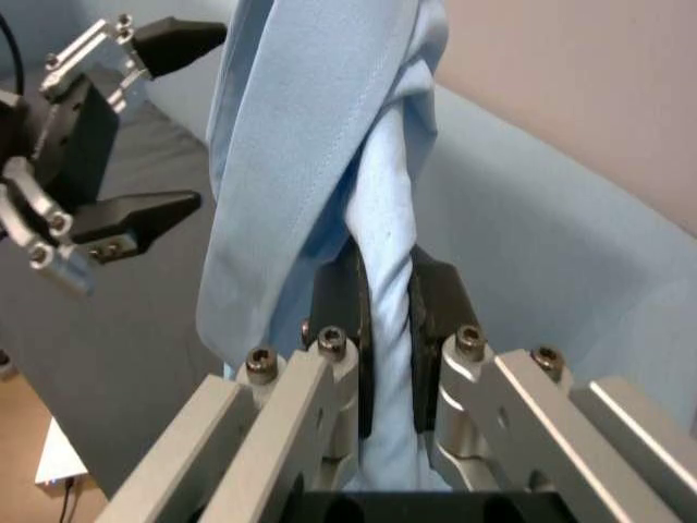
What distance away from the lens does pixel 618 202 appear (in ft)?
1.925

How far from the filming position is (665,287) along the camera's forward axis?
1.867 ft

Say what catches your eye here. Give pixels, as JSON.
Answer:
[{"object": "blue cloth", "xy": [306, 108]}]

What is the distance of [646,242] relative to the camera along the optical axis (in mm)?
574
